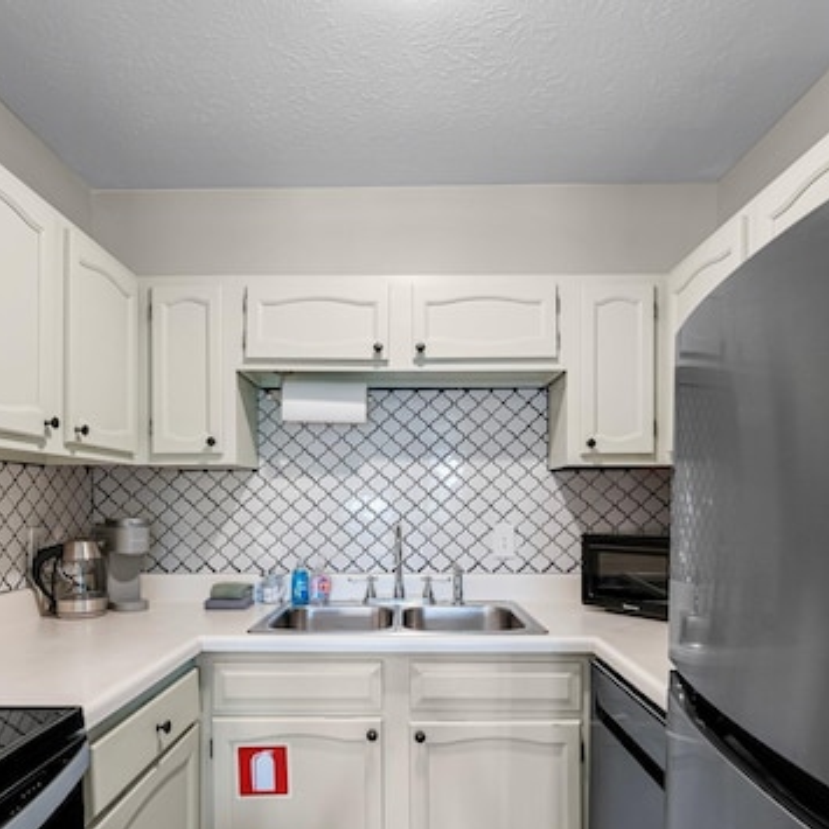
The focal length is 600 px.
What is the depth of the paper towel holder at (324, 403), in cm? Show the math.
Edges: (279, 399), (368, 402)
Real size ≈ 32.4 cm
Size in the image = sqrt((368 - 279)^2 + (402 - 399)^2) = 89 px
Distance from the camera = focal length * real size / size in the image = 600 * 32.4 / 89 = 218.4 cm
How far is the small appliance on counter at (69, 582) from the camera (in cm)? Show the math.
Edges: (70, 538), (70, 617)
Real size ≈ 26.6 cm
Size in the image = 617 - 538 = 79 px
Distance from the camera = focal length * real size / size in the image = 600 * 26.6 / 79 = 202.0 cm
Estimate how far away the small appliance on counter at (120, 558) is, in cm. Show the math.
Edges: (122, 517), (130, 611)
Real size ≈ 34.1 cm
Size in the image = sqrt((130 - 122)^2 + (611 - 517)^2) = 94 px
Distance from the camera = focal length * real size / size in the image = 600 * 34.1 / 94 = 217.7 cm
